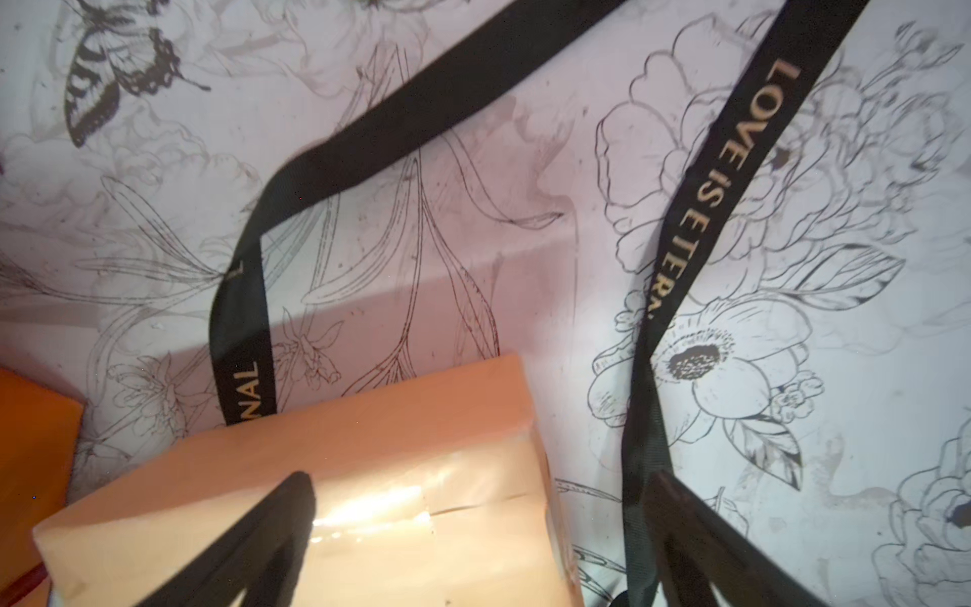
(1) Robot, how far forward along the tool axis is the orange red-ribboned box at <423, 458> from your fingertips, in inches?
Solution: 0.3 inches
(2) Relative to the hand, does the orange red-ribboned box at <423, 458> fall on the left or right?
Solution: left
